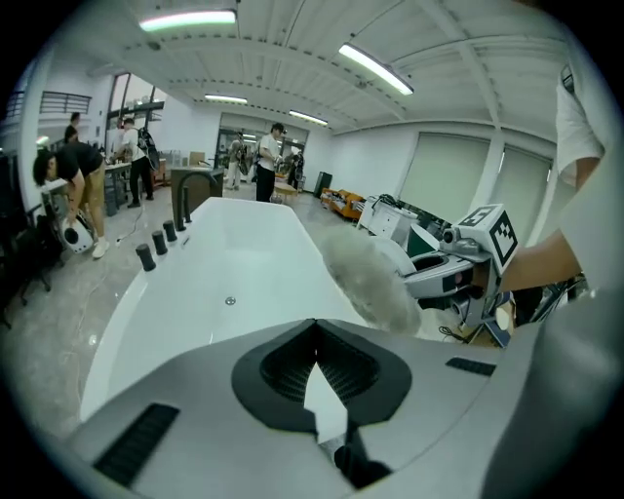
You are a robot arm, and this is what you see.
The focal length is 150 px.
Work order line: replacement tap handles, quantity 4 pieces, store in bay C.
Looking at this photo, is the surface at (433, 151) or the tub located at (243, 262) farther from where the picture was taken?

surface at (433, 151)

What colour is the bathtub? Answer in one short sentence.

The bathtub is white.

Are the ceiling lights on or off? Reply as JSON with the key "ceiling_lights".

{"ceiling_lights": "on"}

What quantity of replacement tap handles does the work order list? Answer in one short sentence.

The work order lists 4 pieces.

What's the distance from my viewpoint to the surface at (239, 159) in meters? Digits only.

3.47

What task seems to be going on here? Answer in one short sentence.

Someone seems to be cleaning a bathtub using hand-held grippers.

